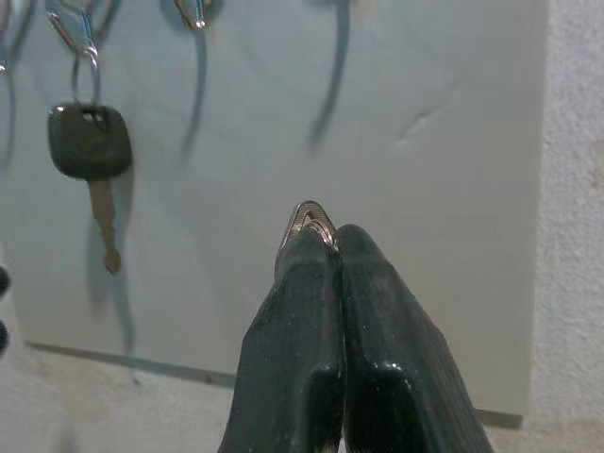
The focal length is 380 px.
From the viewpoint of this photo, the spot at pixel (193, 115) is 169mm away.
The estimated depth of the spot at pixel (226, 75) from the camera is 159mm.
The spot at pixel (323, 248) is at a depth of 82mm.
